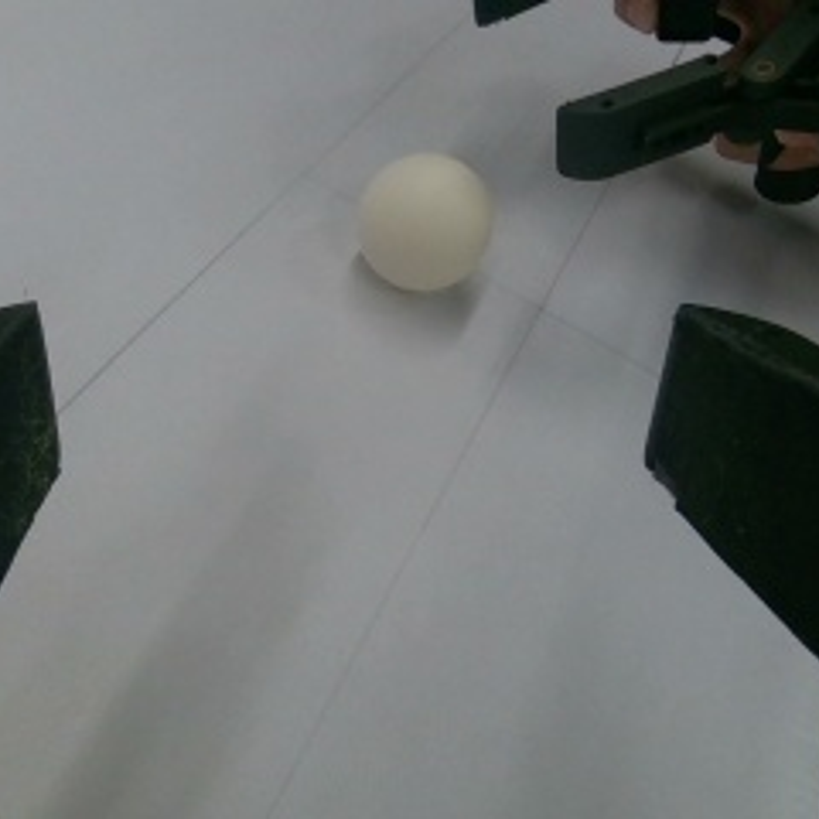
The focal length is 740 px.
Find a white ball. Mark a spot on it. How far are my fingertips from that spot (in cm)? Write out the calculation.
Where the fingertips would meet: pixel (339, 377), depth ~ 10.8 cm
White ball: pixel (424, 213), depth ~ 20.5 cm
Ahead = object depth - fingertip depth = 20.5 - 10.8 = 9.7 cm
Right of the fingertips ~ 2.8 cm
Down from the fingertips ~ -5.0 cm
Total distance = sqrt(ahead**2 + right**2 + down**2) = sqrt(9.7**2 + 2.8**2 + (-5.0)**2) = 11.3 cm
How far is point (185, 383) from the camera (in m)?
0.20
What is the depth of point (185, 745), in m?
0.15
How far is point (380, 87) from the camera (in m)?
0.30
